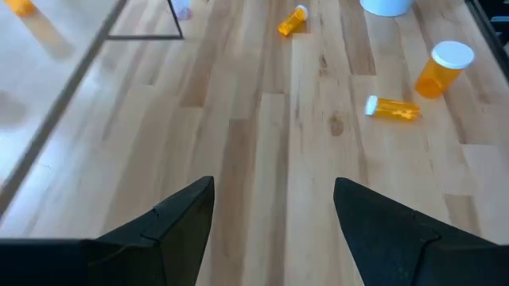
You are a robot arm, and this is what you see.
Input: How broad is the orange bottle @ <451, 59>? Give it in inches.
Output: approx. 1.7 inches
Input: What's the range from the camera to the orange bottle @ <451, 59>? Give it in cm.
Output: approx. 32.5 centimetres
